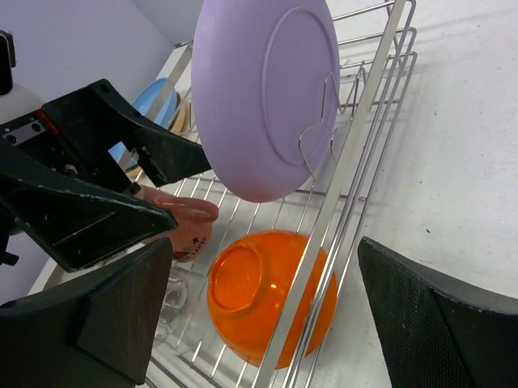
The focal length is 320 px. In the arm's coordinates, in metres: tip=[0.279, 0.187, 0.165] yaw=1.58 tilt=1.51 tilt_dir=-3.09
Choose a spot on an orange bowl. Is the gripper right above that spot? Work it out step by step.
Orange bowl: pixel (251, 276)
Going straight down, the gripper lands at: (309, 269)
Offset right in the image ≈ -0.059 m
Offset up in the image ≈ 0.017 m, after correcting for the viewing angle (in raw pixels, the point is below the landing spot)
Image right, in the arm's axes = (cos(yaw), sin(yaw)) = (cos(1.58), sin(1.58)) = (-0.009, 1.000)
Image up, in the arm's axes = (-sin(yaw), cos(yaw)) = (-1.000, -0.009)
Move = offset right × image right + offset up × image up = -0.059 × (-0.009, 1.000) + 0.017 × (-1.000, -0.009) = (-0.016, -0.059) m
Goal = tip + move = (0.279, 0.187) + (-0.016, -0.059) = (0.263, 0.128) m
Distance to move = √((-0.016)² + (-0.059)²) = 0.061 m
Lined up (within 0.02 m)? 0.061 ≥ 0.02, so no
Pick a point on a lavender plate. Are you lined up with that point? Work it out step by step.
Lavender plate: pixel (265, 54)
Going straight down, the gripper lands at: (309, 269)
Offset right in the image ≈ 0.011 m, after correcting for the viewing angle (in raw pixels, the point is left of the landing spot)
Offset up in the image ≈ 0.124 m
Image right, in the arm's axes = (cos(yaw), sin(yaw)) = (cos(1.58), sin(1.58)) = (-0.009, 1.000)
Image up, in the arm's axes = (-sin(yaw), cos(yaw)) = (-1.000, -0.009)
Move = offset right × image right + offset up × image up = 0.011 × (-0.009, 1.000) + 0.124 × (-1.000, -0.009) = (-0.124, 0.010) m
Goal = tip + move = (0.279, 0.187) + (-0.124, 0.010) = (0.155, 0.197) m
Distance to move = √((-0.124)² + 0.010²) = 0.124 m
Lined up (within 0.02 m)? 0.124 ≥ 0.02, so no
